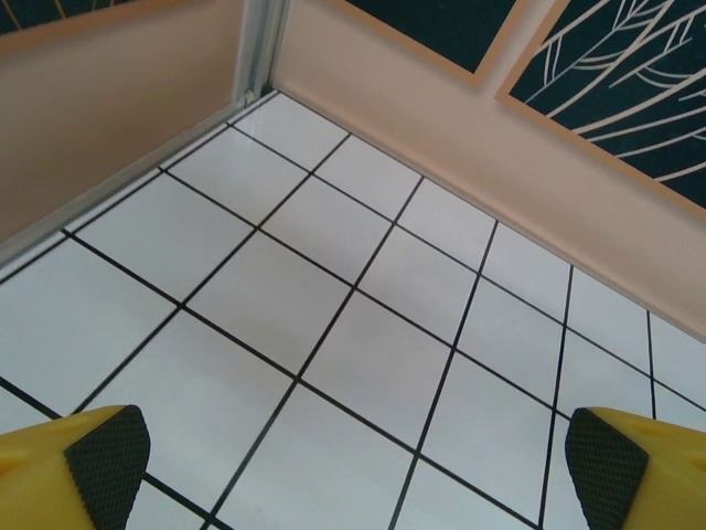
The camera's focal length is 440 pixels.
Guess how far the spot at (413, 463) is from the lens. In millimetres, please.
301

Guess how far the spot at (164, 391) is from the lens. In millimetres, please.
277

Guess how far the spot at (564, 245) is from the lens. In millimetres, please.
520

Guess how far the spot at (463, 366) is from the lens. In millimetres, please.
366

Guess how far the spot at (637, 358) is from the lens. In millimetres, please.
440

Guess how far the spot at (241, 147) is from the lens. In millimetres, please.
440

